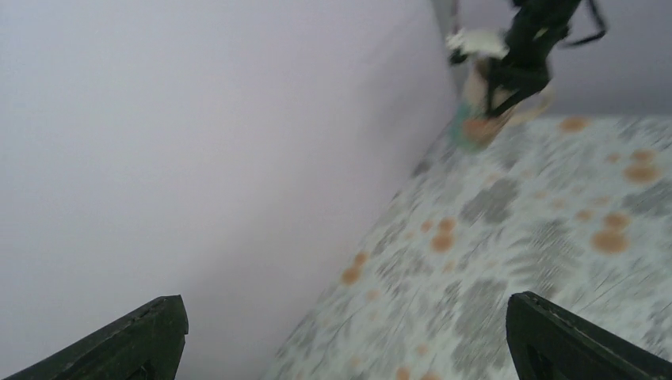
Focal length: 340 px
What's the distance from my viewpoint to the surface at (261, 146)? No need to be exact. ~51 centimetres
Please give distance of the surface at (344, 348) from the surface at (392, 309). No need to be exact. ~10 centimetres
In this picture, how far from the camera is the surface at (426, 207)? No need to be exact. ~69 centimetres
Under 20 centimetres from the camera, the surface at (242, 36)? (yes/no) no
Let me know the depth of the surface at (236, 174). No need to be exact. ~49 centimetres
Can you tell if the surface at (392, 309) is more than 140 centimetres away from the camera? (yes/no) no
